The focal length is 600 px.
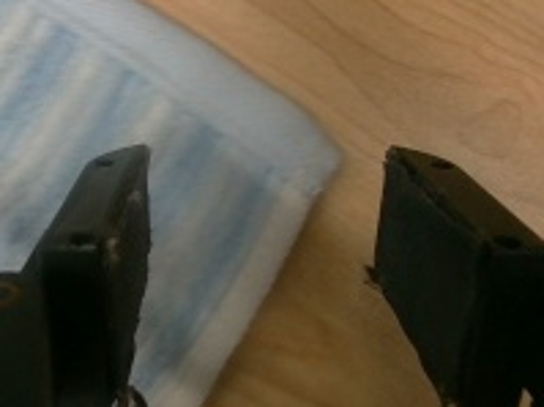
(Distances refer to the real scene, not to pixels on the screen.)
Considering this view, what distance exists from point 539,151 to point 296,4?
0.062m

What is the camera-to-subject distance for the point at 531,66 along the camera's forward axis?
0.136m

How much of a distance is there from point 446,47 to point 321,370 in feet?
0.246

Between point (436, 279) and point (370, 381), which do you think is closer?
point (436, 279)

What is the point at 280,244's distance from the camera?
0.128 meters

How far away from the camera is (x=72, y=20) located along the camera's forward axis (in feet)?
0.410

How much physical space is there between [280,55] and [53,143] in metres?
0.053

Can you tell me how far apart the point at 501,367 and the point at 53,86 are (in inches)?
3.92

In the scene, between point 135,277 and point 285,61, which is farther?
point 285,61

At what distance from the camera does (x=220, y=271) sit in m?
0.127

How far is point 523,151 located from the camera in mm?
135

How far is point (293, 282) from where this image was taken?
0.421 ft

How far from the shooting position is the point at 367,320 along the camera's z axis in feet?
0.426

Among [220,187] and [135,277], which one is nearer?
[135,277]

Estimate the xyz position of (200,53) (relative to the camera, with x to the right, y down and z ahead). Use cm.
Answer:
(-1.6, -3.3, 12.8)

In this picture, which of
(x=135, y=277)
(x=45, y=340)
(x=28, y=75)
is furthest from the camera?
(x=28, y=75)

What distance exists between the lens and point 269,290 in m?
0.128

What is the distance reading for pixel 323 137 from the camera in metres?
0.130

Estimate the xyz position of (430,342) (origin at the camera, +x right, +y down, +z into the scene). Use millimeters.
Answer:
(22, 19, 87)

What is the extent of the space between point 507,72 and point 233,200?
6.7 cm

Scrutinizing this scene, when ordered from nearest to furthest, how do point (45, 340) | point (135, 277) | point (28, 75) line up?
point (45, 340) → point (135, 277) → point (28, 75)

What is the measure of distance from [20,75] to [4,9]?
0.051 feet

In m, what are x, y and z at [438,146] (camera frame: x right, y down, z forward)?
(0.036, -0.013, 0.133)
